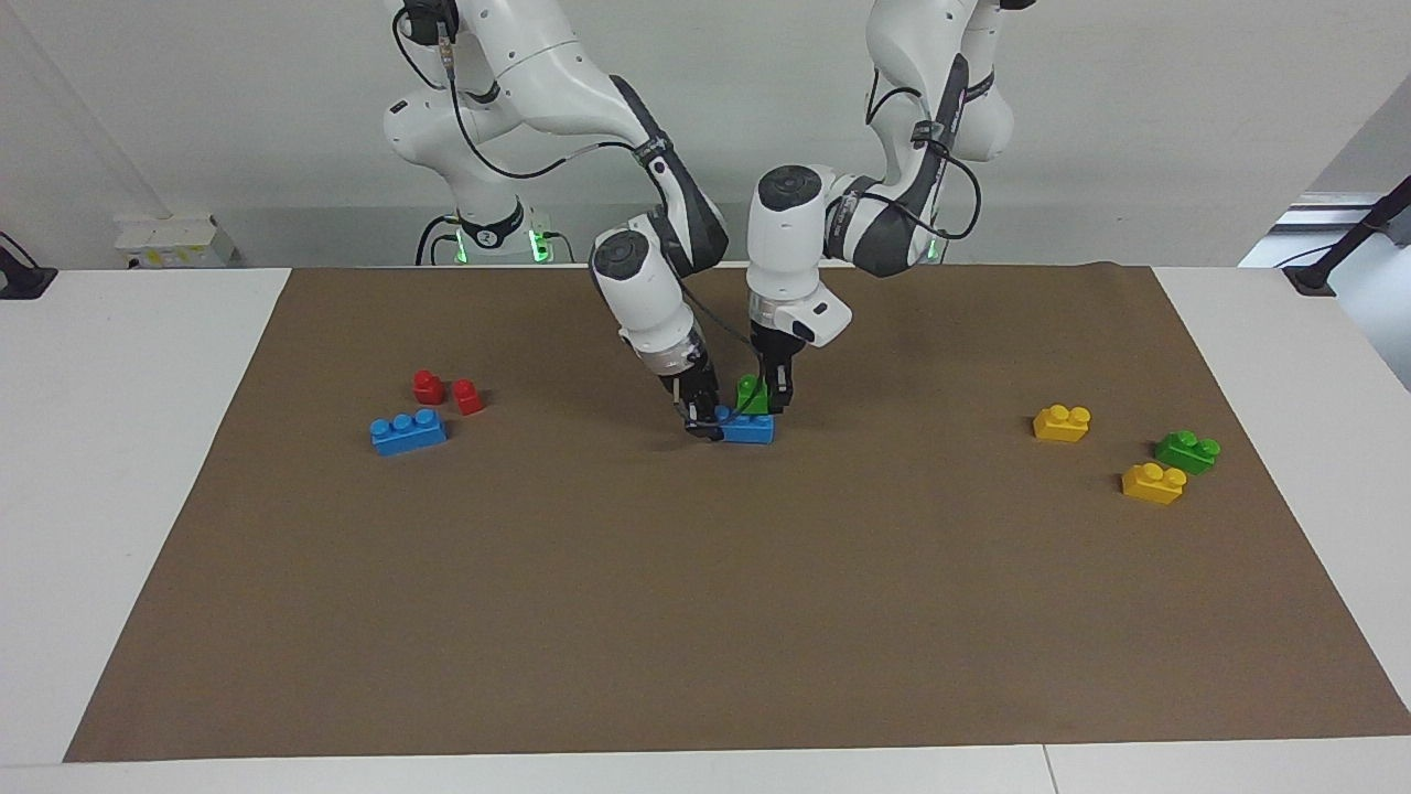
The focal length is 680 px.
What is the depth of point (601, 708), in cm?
80.7
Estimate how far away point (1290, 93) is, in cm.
171.7
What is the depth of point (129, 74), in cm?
153.4
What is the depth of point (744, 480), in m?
0.990
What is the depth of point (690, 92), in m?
1.633
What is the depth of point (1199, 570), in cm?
92.5
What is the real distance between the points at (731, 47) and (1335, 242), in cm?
123.9
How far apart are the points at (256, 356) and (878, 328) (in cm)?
103.3
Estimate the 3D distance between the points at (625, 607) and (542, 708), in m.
0.152
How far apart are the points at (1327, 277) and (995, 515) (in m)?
0.876
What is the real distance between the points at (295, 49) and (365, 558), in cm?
125.3
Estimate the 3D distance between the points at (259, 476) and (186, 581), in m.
0.158
